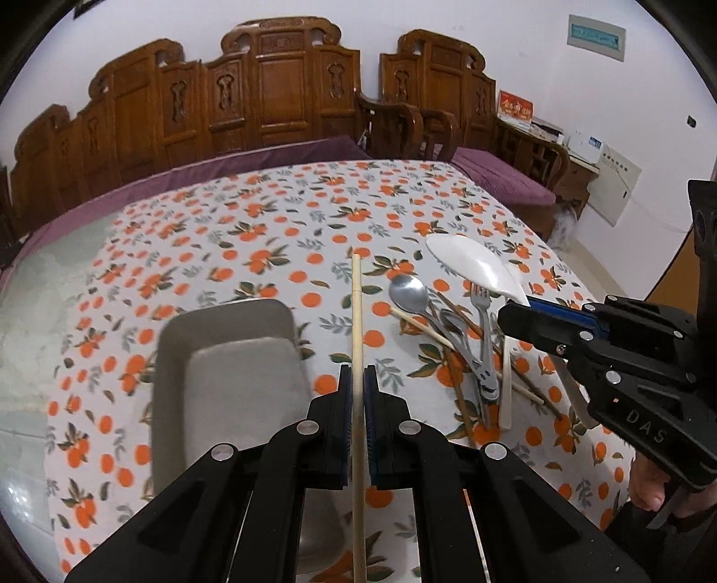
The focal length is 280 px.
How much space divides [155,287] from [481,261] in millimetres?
372

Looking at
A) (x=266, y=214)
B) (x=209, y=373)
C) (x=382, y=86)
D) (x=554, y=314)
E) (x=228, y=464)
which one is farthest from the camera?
(x=382, y=86)

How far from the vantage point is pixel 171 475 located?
0.137 meters

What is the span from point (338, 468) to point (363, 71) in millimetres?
1447

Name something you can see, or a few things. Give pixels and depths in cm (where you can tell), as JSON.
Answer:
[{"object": "orange-print cloth", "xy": [287, 224], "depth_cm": 39.7}, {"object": "loose pale chopstick", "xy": [426, 330], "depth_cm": 27.2}, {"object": "pale wooden chopstick", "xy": [356, 314]}, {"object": "grey rectangular tray", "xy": [224, 354], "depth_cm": 24.2}, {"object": "metal spoon", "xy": [409, 294], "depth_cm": 29.8}, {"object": "fork", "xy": [482, 310], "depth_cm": 30.4}]

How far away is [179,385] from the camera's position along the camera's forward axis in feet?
0.674

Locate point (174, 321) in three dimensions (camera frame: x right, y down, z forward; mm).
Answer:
(-161, 15, 204)

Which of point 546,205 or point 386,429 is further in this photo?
point 546,205

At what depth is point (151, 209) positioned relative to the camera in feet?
1.422

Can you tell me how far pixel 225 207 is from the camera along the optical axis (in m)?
0.431

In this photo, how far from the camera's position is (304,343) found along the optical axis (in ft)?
0.861

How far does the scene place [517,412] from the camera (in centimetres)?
22.3

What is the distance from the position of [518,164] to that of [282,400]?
1.510 m

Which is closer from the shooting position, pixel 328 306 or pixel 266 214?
pixel 328 306

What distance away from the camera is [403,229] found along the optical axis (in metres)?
0.407

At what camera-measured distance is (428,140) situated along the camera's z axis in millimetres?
813

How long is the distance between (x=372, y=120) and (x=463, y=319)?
3.142ft

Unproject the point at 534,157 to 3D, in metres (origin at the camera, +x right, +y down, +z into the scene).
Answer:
(0.871, -0.729, 1.008)
